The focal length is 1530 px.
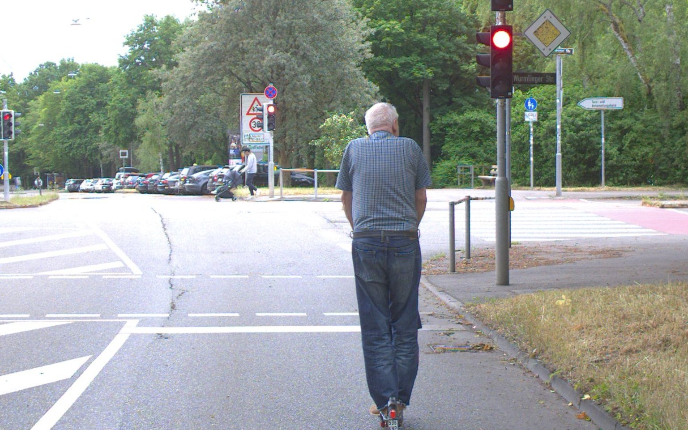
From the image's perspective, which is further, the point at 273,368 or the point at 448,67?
the point at 448,67

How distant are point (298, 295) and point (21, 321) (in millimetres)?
4017

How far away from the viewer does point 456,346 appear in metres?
13.3

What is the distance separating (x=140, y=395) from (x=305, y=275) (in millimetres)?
10291

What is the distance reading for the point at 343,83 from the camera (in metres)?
60.0

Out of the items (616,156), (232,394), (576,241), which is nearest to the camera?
(232,394)

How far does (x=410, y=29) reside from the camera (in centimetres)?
6609

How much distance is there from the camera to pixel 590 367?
10.5 m

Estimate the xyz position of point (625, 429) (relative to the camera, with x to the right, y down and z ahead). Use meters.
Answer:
(1.59, 1.20, 8.67)

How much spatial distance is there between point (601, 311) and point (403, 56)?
2178 inches

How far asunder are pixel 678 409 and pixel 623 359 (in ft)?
7.55

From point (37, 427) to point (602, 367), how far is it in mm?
3774

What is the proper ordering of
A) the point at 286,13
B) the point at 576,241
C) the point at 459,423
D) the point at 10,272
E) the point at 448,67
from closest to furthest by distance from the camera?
1. the point at 459,423
2. the point at 10,272
3. the point at 576,241
4. the point at 286,13
5. the point at 448,67

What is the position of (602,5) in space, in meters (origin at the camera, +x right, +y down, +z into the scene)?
(8.57, -6.88, 50.57)

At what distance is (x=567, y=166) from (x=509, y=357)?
131 ft

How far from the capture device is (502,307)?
1510 centimetres

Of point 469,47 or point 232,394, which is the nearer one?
point 232,394

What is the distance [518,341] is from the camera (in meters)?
12.9

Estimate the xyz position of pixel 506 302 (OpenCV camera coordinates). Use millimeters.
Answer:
(1727, 918, 16271)

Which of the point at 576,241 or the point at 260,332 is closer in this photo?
the point at 260,332

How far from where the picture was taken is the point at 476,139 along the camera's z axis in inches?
2622

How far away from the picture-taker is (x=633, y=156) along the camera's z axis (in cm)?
4972

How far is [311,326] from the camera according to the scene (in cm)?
1473
